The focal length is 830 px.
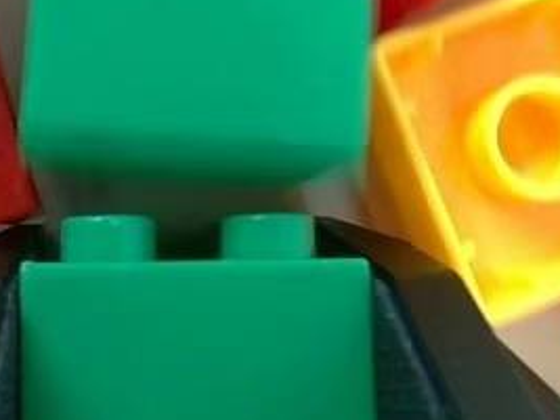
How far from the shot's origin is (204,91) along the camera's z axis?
0.253 ft

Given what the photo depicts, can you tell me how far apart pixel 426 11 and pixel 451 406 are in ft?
0.206

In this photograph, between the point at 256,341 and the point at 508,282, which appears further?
the point at 508,282

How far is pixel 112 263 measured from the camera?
7.6 cm

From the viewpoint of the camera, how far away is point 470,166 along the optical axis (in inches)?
3.85

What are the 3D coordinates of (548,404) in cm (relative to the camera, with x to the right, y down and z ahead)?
(2.1, 1.5, 7.1)

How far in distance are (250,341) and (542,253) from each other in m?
0.040

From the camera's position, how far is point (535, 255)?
99 mm

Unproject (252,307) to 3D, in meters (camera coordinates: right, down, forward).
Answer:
(-0.003, 0.009, 0.077)

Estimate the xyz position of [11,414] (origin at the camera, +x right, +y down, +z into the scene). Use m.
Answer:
(-0.023, 0.018, 0.070)

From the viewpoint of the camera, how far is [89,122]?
0.248ft

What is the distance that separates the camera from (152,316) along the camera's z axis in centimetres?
7.5

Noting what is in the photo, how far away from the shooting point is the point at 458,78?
0.099m

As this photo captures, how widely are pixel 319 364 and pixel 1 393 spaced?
2.9 centimetres

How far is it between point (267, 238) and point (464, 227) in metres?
0.027

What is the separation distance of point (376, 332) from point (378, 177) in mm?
28

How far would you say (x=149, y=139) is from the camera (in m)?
0.077

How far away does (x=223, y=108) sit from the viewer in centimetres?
7.7
